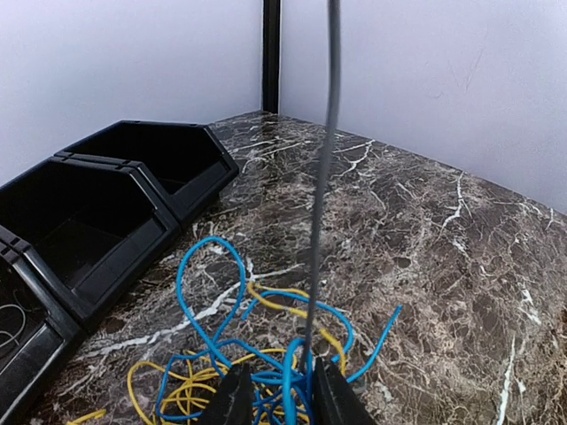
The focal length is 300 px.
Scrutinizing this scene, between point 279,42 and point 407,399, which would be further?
point 279,42

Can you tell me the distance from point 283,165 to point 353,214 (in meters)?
0.144

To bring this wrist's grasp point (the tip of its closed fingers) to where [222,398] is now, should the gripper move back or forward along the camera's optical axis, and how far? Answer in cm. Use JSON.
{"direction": "back", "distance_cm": 2.3}

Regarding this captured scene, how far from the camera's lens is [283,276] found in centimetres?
24.6

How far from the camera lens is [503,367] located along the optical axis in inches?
6.22

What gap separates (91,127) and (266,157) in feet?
1.016

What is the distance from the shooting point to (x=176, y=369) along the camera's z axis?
0.171 meters

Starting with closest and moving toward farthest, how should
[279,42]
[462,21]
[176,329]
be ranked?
[176,329] → [462,21] → [279,42]

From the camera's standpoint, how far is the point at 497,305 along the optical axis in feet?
0.682

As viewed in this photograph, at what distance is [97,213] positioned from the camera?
27.3 centimetres

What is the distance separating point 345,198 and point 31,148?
0.482 m

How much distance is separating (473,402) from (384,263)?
0.144 meters

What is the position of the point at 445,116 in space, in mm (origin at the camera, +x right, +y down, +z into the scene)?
(313, -180, 485)

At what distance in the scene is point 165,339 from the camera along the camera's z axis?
19.0cm

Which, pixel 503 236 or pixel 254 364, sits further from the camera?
pixel 503 236

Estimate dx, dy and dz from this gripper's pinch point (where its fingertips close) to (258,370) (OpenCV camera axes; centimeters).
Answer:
(-1.4, 4.5, 8.2)

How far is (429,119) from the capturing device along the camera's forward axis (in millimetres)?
508

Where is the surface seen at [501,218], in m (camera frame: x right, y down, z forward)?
(0.293, 0.006, 0.320)

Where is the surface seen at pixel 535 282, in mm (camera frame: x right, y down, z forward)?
(263, 69, 224)

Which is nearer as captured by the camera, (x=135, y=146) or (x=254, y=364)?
(x=254, y=364)

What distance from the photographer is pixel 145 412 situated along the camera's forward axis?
0.143 meters

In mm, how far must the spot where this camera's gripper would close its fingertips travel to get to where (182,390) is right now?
101

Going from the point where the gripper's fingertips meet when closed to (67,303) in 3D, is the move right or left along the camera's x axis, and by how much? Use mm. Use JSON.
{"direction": "left", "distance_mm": 132}

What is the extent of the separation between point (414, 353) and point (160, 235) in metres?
0.211

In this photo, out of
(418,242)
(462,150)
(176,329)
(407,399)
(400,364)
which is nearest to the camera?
(407,399)

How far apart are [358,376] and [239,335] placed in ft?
0.277

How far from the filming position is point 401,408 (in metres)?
0.147
